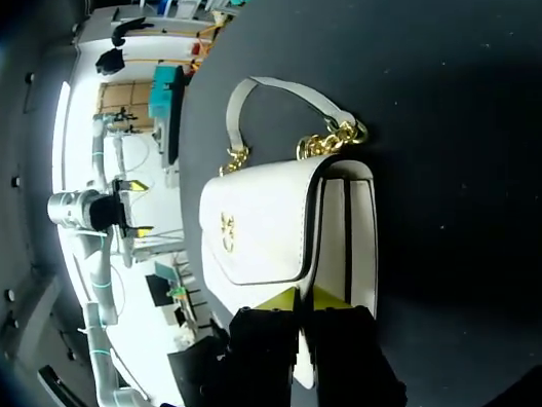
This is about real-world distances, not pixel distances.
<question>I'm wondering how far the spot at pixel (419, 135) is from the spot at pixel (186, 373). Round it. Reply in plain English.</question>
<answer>Straight-line distance, the spot at pixel (186, 373) to the spot at pixel (419, 135): 1.64 m.</answer>
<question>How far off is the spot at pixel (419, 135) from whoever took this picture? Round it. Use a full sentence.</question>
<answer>The distance between the lens and the spot at pixel (419, 135) is 0.09 m.</answer>
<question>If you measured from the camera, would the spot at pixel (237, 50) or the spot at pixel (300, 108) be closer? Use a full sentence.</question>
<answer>In the comparison between the spot at pixel (237, 50) and the spot at pixel (300, 108), the closer to the camera is the spot at pixel (300, 108).</answer>
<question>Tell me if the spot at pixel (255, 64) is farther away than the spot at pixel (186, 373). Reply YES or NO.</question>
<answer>NO</answer>
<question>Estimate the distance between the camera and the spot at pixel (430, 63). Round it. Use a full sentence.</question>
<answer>The spot at pixel (430, 63) has a depth from the camera of 0.07 m.</answer>
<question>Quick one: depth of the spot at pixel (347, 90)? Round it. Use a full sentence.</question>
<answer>Relative to the camera, the spot at pixel (347, 90) sits at a depth of 0.12 m.</answer>
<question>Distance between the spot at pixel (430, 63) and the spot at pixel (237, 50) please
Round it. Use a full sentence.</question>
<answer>A straight line from the spot at pixel (430, 63) to the spot at pixel (237, 50) would be 0.30 m long.</answer>
